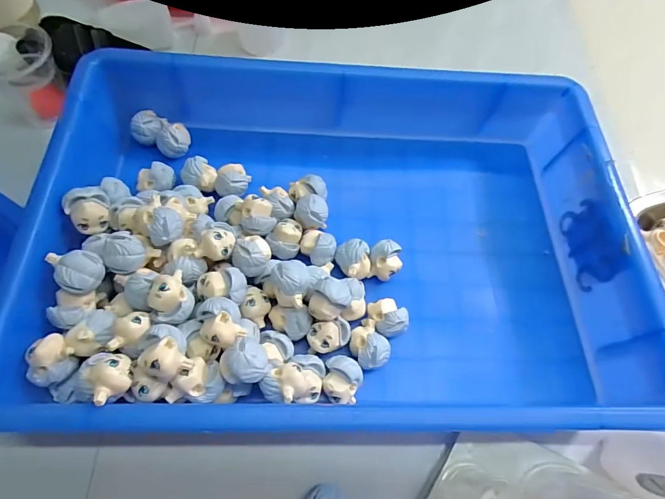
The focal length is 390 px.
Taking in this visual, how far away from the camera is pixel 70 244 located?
9.12 inches

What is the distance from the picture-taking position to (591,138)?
277 millimetres

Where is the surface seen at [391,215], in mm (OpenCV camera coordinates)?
(46, -27, 307)

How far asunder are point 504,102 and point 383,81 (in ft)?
0.330

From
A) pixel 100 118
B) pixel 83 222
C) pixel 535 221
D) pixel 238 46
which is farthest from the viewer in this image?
pixel 238 46

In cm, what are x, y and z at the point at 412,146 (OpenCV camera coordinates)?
(7.0, -8.9, 33.8)

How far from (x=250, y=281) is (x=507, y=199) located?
8.63 inches

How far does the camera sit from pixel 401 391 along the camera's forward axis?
250 mm

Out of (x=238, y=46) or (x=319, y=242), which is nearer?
(x=319, y=242)

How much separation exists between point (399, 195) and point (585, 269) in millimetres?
142

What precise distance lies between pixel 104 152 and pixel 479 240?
11.38 inches

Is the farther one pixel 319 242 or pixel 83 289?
pixel 319 242

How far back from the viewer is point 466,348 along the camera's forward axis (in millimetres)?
263

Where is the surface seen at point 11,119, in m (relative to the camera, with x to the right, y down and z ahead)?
(-0.265, -0.107, 0.312)

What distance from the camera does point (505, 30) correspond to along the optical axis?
0.411m

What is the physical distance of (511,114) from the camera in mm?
319

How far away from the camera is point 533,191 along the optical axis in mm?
327

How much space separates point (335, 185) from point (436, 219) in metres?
0.085

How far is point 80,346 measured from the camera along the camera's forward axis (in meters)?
0.203

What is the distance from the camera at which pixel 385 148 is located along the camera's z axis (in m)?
0.336

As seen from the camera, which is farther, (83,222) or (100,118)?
(100,118)

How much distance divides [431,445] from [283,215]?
17.8 cm

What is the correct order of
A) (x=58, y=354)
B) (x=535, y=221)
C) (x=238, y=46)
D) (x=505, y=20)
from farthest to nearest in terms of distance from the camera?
(x=505, y=20), (x=238, y=46), (x=535, y=221), (x=58, y=354)
